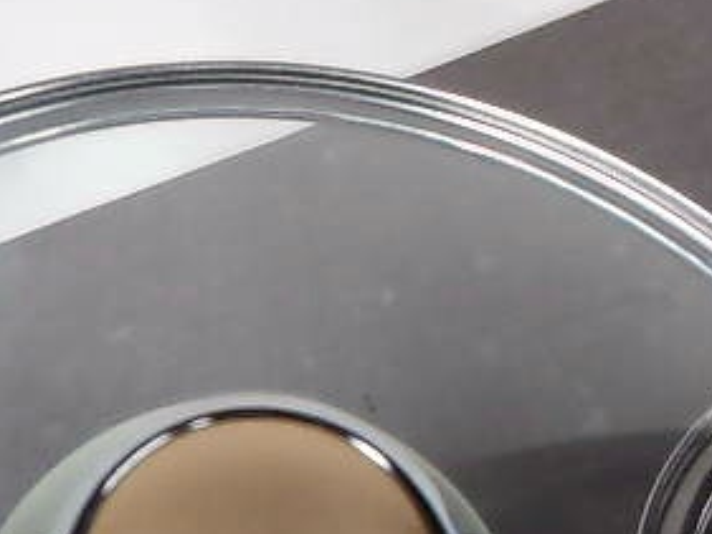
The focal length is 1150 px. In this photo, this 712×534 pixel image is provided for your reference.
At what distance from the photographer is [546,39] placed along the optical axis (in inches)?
34.31

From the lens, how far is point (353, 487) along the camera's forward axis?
0.112 meters

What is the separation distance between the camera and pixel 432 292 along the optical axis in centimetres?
73.2

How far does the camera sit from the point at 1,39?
0.779 metres

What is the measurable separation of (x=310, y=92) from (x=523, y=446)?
49.2 cm

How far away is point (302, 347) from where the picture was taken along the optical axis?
0.734 meters

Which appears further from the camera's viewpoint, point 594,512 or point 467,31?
point 467,31

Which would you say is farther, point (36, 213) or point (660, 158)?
point (36, 213)

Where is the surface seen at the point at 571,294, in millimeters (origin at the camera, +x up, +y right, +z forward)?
(-17, 127, 697)

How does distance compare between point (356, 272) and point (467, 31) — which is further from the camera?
point (467, 31)

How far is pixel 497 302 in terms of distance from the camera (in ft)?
2.328

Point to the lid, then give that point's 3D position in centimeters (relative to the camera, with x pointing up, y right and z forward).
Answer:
(188, 322), at (-3.8, -11.5, 78.1)

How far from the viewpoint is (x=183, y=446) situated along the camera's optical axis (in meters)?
0.113

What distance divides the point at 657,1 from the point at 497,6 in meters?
0.112

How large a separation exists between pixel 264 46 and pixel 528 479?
14.91 inches

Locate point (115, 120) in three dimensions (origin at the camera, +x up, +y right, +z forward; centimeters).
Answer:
(2.0, -3.3, 15.8)

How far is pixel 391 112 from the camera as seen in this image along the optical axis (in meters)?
0.167
